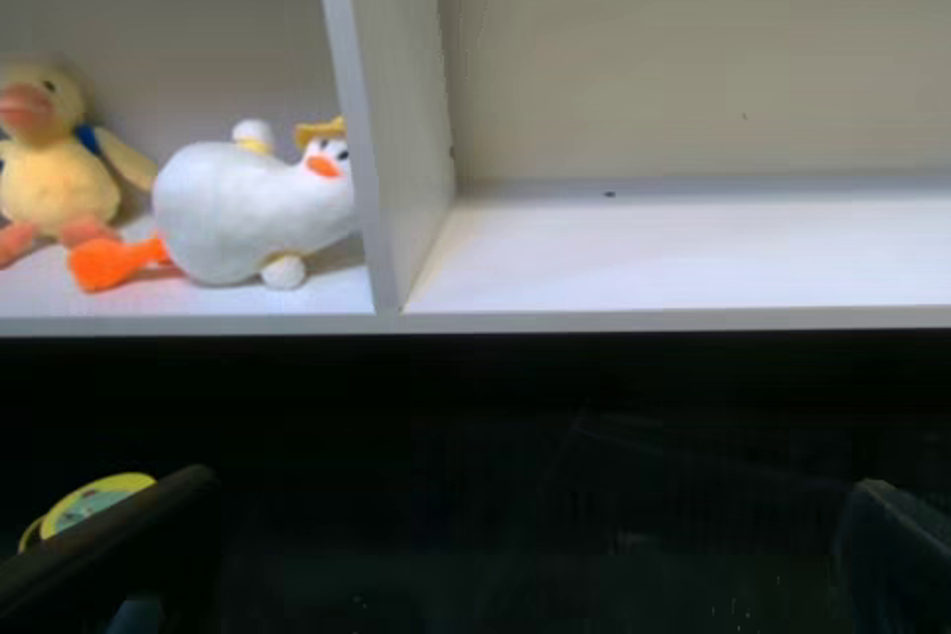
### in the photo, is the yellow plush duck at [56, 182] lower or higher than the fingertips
higher

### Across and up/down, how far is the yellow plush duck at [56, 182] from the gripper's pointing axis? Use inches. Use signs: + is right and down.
[-11.9, 2.3]

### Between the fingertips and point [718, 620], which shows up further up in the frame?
the fingertips

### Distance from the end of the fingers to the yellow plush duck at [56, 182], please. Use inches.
17.0

